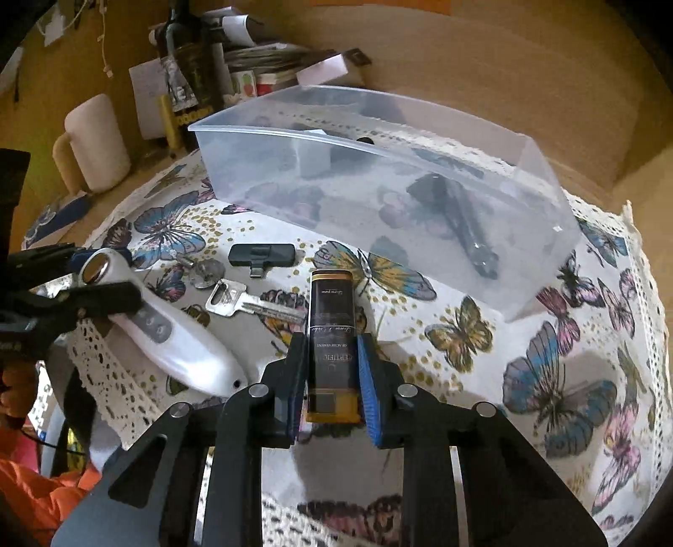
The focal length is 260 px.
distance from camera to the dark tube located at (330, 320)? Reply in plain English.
Estimated at 4.8 inches.

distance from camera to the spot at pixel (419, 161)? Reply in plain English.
Estimated at 4.1 inches.

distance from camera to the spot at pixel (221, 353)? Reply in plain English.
Estimated at 4.1 inches.

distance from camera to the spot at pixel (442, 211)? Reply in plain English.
Estimated at 4.6 inches.

